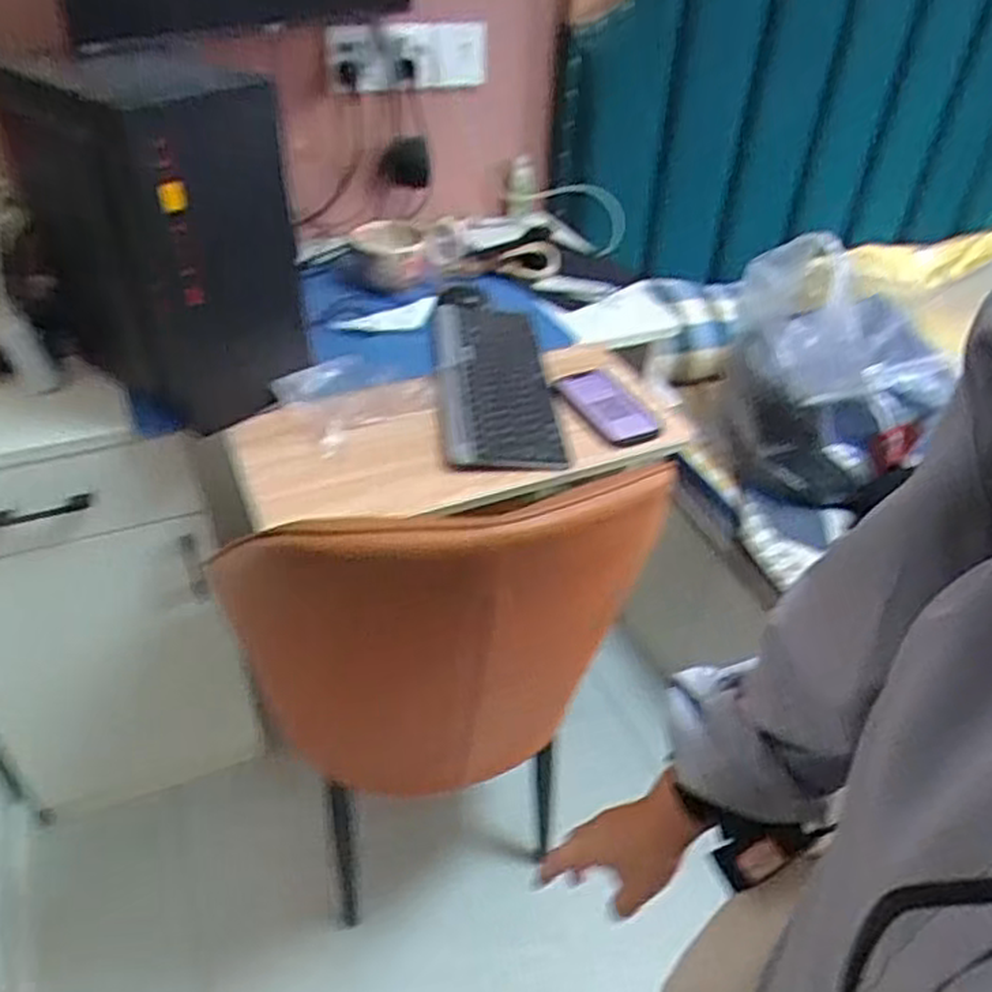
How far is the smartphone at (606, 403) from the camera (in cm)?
94.9
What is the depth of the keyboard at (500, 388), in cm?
99.2
